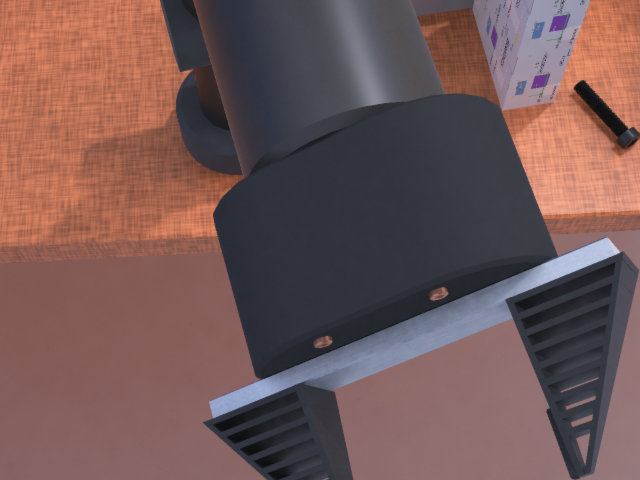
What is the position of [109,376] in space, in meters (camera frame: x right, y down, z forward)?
(-0.252, 0.163, 1.317)

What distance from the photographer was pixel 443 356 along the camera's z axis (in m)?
1.32

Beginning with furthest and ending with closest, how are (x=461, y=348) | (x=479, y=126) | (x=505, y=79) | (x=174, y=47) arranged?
(x=461, y=348) → (x=505, y=79) → (x=174, y=47) → (x=479, y=126)

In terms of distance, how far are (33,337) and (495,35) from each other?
2.614ft

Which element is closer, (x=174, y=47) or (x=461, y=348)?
(x=174, y=47)

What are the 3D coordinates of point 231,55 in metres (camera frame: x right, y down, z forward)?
(-0.025, -0.053, 0.317)

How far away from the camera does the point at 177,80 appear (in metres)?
0.77

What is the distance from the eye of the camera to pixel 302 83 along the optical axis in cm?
30.0

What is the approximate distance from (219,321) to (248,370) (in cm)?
7.3

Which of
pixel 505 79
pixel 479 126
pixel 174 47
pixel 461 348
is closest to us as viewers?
pixel 479 126

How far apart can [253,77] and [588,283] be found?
0.11 m

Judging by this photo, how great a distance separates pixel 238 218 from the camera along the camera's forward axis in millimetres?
306

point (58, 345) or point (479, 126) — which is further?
point (58, 345)

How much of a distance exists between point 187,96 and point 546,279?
0.48 m

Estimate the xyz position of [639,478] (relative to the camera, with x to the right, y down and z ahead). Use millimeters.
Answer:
(367, 274, 1263)

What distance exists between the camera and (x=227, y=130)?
717mm

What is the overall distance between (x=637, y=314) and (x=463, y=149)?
1.12 m

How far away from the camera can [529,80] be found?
0.73 meters

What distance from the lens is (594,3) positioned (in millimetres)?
799

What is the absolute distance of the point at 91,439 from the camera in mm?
1285

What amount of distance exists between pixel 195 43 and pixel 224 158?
0.399 ft

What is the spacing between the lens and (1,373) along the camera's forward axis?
131.9 centimetres

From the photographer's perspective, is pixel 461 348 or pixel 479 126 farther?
pixel 461 348
